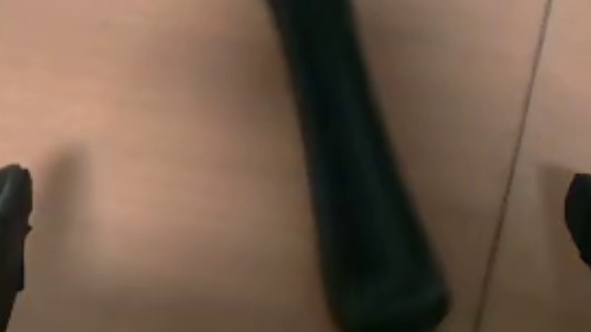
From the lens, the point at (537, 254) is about 16 centimetres away.
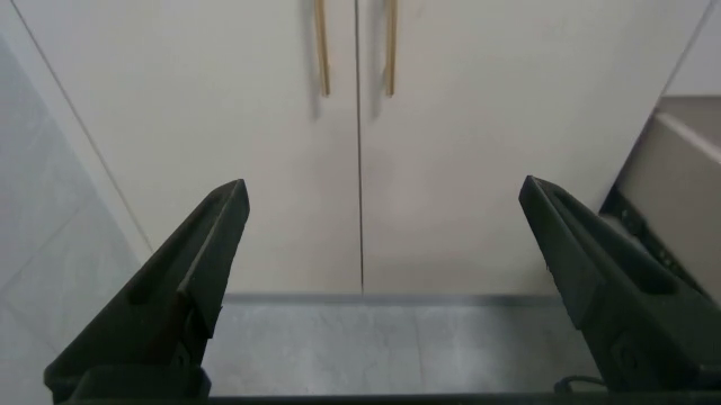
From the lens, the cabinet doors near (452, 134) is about 52 centimetres away.
